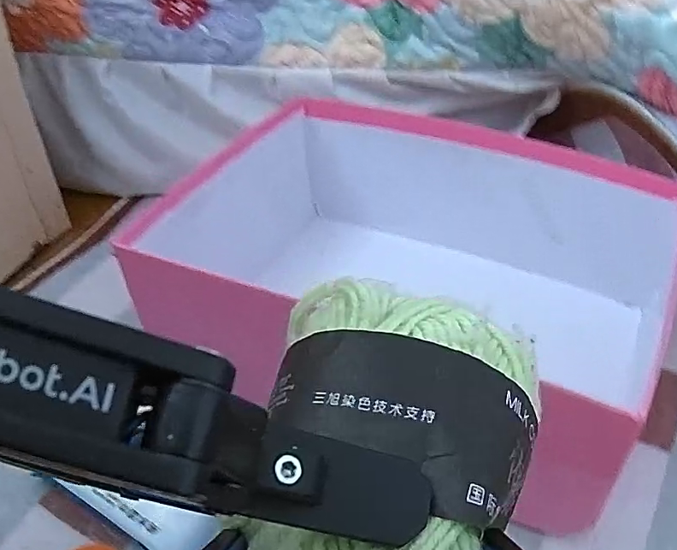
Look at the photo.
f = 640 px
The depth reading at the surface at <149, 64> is 0.527 m.
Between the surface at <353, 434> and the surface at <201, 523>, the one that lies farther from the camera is the surface at <201, 523>.
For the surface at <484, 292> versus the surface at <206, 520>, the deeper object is the surface at <484, 292>.
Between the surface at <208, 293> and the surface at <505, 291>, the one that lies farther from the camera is the surface at <505, 291>.
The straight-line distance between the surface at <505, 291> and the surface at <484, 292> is 0.016 m.
